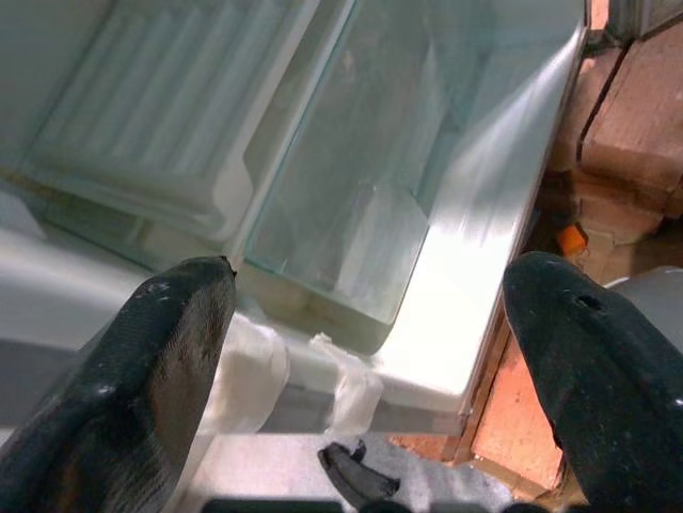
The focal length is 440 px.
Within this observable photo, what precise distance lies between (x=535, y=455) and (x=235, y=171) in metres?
0.47

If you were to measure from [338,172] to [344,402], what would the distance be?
0.18 metres

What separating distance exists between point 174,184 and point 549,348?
22.7 centimetres

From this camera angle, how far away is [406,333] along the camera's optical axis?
0.42 m

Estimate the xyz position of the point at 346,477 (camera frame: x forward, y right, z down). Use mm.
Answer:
(671, 3, 337)

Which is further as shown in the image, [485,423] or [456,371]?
[485,423]

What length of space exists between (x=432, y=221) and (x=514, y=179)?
9.0 cm

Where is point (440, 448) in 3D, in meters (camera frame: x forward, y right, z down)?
(0.423, 0.093, 0.185)

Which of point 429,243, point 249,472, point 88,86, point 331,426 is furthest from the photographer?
point 249,472

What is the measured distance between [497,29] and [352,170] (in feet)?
0.93

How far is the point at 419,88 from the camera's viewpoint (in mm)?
389

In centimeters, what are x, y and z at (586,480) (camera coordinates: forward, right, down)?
(7.3, 4.1, 3.7)

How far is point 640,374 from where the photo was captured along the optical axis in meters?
0.06

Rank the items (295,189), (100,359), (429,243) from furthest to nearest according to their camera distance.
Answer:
(429,243), (295,189), (100,359)

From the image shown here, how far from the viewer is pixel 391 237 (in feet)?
1.30

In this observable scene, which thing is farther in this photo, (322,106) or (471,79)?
(471,79)

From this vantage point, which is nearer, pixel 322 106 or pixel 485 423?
pixel 322 106

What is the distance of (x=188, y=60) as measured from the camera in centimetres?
29.3

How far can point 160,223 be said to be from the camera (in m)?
0.28

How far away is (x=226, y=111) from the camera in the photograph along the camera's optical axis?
0.839 feet

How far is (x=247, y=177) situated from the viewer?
0.25 metres

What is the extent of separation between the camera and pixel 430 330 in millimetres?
410

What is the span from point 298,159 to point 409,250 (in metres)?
0.18
